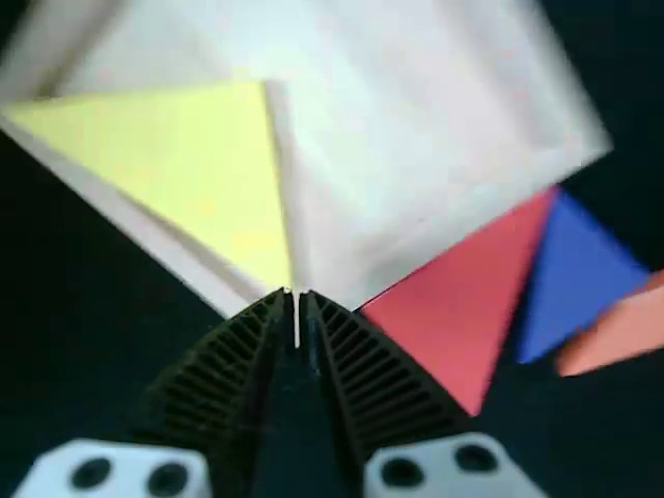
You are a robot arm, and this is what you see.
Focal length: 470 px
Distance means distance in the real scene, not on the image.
dist the spot at (643, 343) to the spot at (609, 408): 4.4 cm.
dist the spot at (251, 192) to the spot at (205, 467): 9.2 cm.
dist the spot at (601, 84) to the spot at (394, 350): 9.9 cm.
measured depth of the spot at (601, 84): 13.5 cm.
distance from camera to the spot at (251, 192): 15.1 cm.
